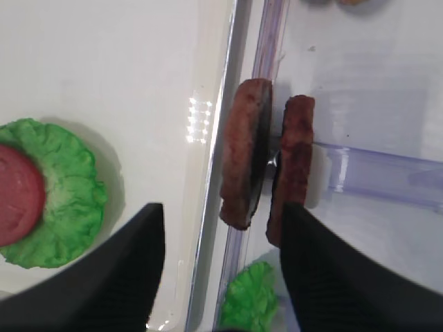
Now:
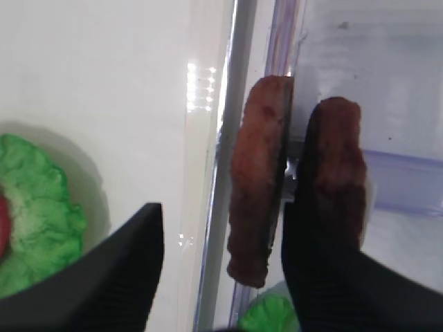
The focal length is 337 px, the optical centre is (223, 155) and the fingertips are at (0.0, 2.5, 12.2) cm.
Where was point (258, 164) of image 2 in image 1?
[242, 130]
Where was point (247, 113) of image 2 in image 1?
[236, 99]
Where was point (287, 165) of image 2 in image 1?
[269, 155]
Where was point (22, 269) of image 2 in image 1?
[50, 237]
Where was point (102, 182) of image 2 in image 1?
[121, 168]
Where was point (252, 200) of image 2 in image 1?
[238, 152]
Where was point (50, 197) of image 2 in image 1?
[80, 175]
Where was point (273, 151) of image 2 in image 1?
[253, 123]
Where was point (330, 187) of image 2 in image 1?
[289, 144]
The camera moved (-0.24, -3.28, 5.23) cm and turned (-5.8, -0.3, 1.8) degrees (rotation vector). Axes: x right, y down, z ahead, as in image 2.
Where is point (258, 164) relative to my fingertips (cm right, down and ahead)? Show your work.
In image 1: (242, 130)
Lens distortion: small
Corrected for the turn = (242, 130) rotated by (5.8, 0.3, -1.8) degrees = (243, 95)
Shift in y = 95 - 164 = -69 px
Pixels from centre = 95 - 155 = -60 px
Depth = (focal length · move down - pixels from centre · move ahead) / shift = (337 · (-3.28) - (-60) · 5.23) / (-69) = (-1105.36 - (-313.8)) / (-69) = -791.56 / (-69) = 11.5 cm
Right of the camera = (x - centre x) · depth / focal length = (258 - 223) · 11.5 / 337 = 1.2 cm
Down from the camera = (y - centre y) · depth / focal length = (164 - 155) · 11.5 / 337 = 0.3 cm
Offset = (right, down, depth) - fingertips = (1.2, 0.3, 11.5) - (0.0, 2.5, 12.2) = (1.2, -2.2, -0.7) cm
Would closing now pinch that exact spot? no
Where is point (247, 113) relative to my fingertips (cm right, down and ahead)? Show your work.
In image 1: (236, 99)
Lens distortion: small
Corrected for the turn = (236, 99) rotated by (5.8, 0.3, -1.8) degrees = (236, 63)
Shift in y = 63 - 113 = -50 px
Pixels from centre = 63 - 155 = -92 px
Depth = (focal length · move down - pixels from centre · move ahead) / shift = (337 · (-3.28) - (-92) · 5.23) / (-50) = (-1105.36 - (-481.16)) / (-50) = -624.2 / (-50) = 12.5 cm
Right of the camera = (x - centre x) · depth / focal length = (247 - 223) · 12.5 / 337 = 0.9 cm
Down from the camera = (y - centre y) · depth / focal length = (113 - 155) · 12.5 / 337 = -1.6 cm
Offset = (right, down, depth) - fingertips = (0.9, -1.6, 12.5) - (0.0, 2.5, 12.2) = (0.9, -4.1, 0.3) cm
Would closing now pinch that exact spot? no
